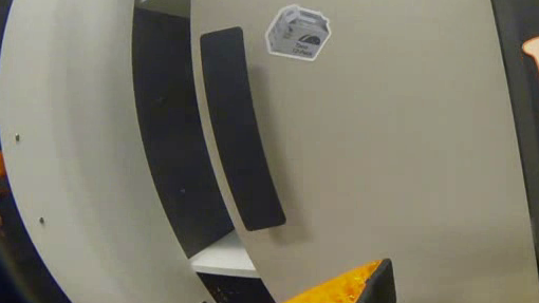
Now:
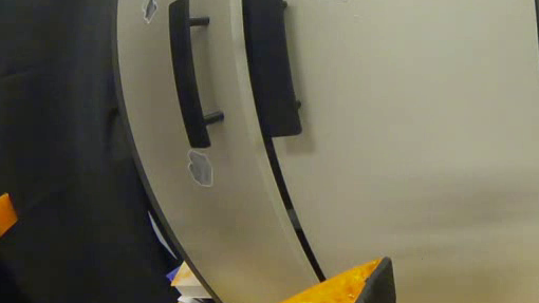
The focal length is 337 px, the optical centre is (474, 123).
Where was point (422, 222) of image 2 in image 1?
[415, 281]
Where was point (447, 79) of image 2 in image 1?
[425, 135]
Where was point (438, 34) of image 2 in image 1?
[410, 89]
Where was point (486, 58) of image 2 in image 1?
[463, 110]
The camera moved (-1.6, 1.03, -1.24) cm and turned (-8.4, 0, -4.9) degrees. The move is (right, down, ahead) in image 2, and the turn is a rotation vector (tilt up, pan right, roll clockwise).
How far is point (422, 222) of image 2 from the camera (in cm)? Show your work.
In image 1: (415, 281)
Lens distortion: too large to triangulate
Depth by eye ≈ 31.2 cm
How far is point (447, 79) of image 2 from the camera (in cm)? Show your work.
In image 1: (425, 135)
Lens distortion: too large to triangulate
Depth by eye ≈ 28.0 cm
